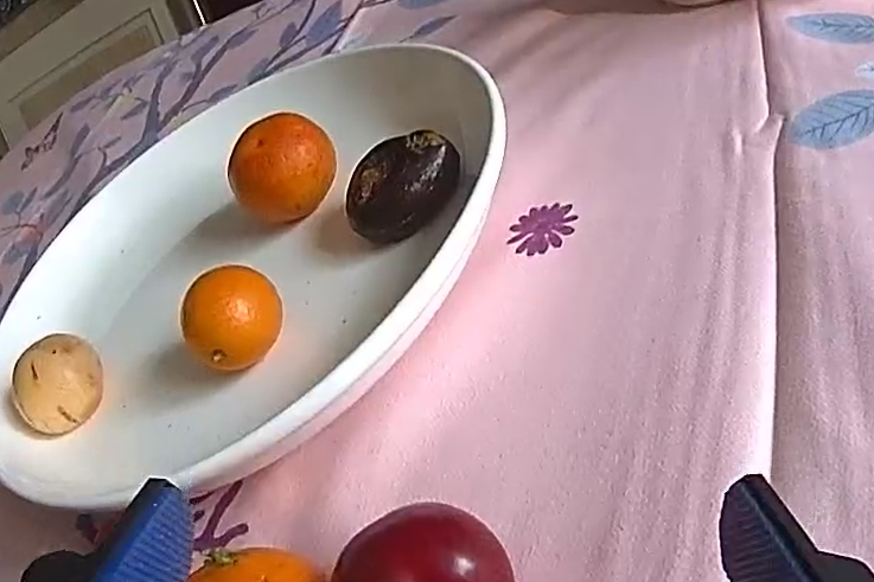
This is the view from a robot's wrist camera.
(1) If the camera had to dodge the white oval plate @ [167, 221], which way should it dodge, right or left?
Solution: right
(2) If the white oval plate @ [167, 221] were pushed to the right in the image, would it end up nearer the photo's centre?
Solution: yes
